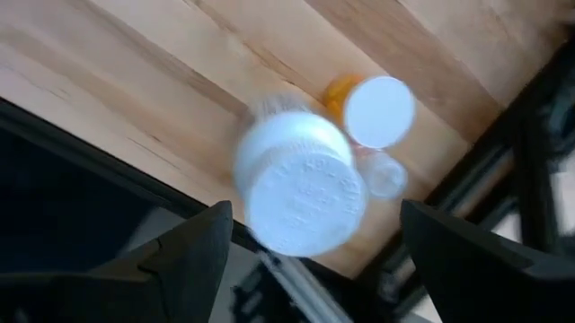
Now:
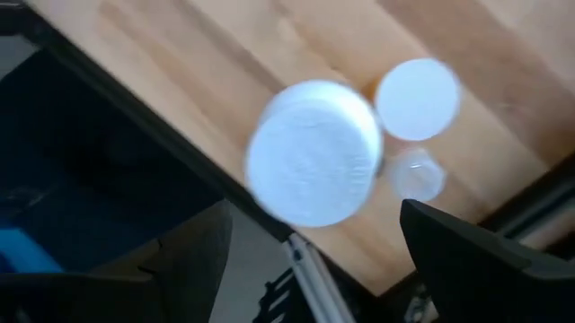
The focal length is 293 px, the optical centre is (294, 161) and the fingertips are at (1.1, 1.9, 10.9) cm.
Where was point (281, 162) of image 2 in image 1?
[281, 206]
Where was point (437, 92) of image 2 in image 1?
[396, 105]
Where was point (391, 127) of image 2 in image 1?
[359, 140]
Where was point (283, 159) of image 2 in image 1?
[283, 202]
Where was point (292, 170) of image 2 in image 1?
[291, 208]
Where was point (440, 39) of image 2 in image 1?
[379, 46]
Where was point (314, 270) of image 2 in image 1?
[295, 272]
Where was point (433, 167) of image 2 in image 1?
[395, 166]
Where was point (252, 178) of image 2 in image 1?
[253, 222]
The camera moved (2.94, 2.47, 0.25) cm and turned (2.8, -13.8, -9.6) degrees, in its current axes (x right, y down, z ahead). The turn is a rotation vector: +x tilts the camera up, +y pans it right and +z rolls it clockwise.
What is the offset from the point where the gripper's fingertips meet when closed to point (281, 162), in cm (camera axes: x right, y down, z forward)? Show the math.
Match in image 1: (281, 206)
Lens distortion: small
Without the rotation = (281, 206) rotated by (-2.8, 13.8, 9.6) degrees = (343, 225)
Shift in y = 225 - 162 = 63 px
Pixels from centre = 225 - 161 = 64 px
Depth = (focal length * move down - pixels from centre * move ahead) / shift = (293 * 2.47 - 64 * 0.25) / 63 = (723.71 - 16) / 63 = 707.71 / 63 = 11.2 cm
Right of the camera = (x - centre x) * depth / focal length = (281 - 294) * 11.2 / 293 = -0.5 cm
Down from the camera = (y - centre y) * depth / focal length = (162 - 161) * 11.2 / 293 = 0.0 cm
Offset = (right, down, depth) - fingertips = (-0.5, 0.0, 11.2) - (1.1, 1.9, 10.9) = (-1.6, -1.9, 0.3) cm
Between the fingers? maybe
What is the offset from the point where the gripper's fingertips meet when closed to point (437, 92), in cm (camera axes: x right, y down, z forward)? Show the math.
Match in image 1: (396, 105)
Lens distortion: small
Without the rotation = (396, 105) rotated by (-2.8, 13.8, 9.6) degrees = (491, 140)
Shift in x = 491 - 437 = 54 px
Pixels from centre = 491 - 294 = 197 px
Depth = (focal length * move right - pixels from centre * move ahead) / shift = (293 * 2.94 - 197 * 0.25) / 54 = (861.42 - 49.25) / 54 = 812.17 / 54 = 15.0 cm
Right of the camera = (x - centre x) * depth / focal length = (437 - 294) * 15.0 / 293 = 7.3 cm
Down from the camera = (y - centre y) * depth / focal length = (92 - 161) * 15.0 / 293 = -3.5 cm
Offset = (right, down, depth) - fingertips = (7.3, -3.5, 15.0) - (1.1, 1.9, 10.9) = (6.2, -5.4, 4.1) cm
Between the fingers? no
